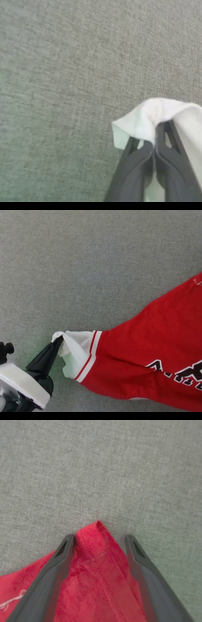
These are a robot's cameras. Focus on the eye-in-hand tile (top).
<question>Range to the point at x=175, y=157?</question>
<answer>I'd say 2.8 inches.</answer>
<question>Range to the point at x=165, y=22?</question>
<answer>I'd say 6.0 inches.</answer>
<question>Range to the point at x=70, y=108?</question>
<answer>I'd say 4.5 inches.</answer>
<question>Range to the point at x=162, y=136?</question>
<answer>I'd say 3.3 inches.</answer>
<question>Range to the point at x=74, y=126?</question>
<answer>I'd say 4.4 inches.</answer>
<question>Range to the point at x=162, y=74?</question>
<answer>I'd say 5.5 inches.</answer>
